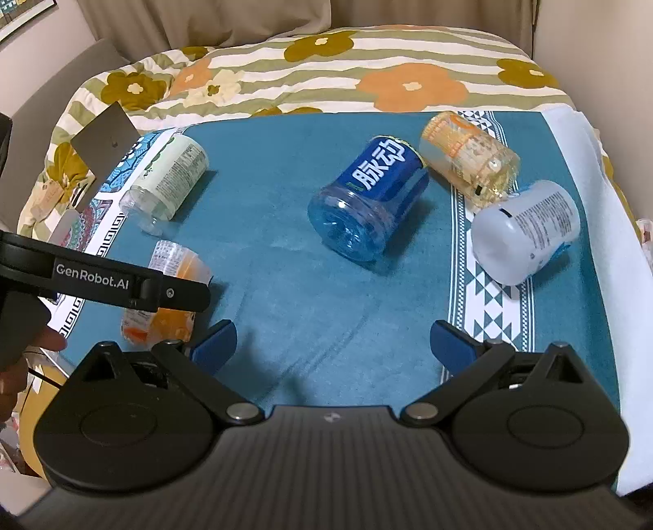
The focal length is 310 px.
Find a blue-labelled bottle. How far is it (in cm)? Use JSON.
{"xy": [357, 212], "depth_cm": 20.2}
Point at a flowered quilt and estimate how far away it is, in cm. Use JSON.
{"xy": [386, 69], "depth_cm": 75.5}
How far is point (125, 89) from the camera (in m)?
0.96
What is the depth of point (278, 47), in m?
0.96
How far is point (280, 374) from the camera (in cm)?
21.0
